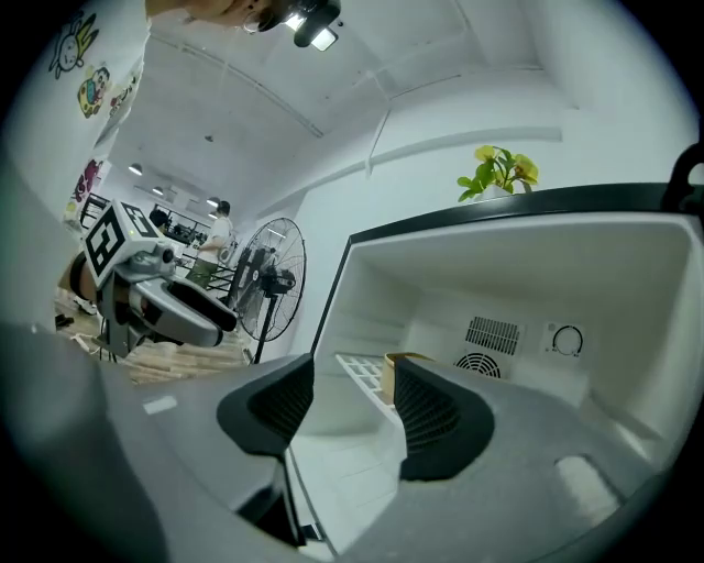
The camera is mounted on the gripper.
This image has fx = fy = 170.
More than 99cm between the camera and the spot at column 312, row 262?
Yes
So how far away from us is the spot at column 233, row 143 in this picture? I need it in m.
Looks like 1.844m.
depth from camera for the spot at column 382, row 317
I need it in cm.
Looks like 32.5cm.
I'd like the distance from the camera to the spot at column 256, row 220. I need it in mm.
3279mm or so.
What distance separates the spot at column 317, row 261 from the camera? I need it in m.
Maybe 1.280m.
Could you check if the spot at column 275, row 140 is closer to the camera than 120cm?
No
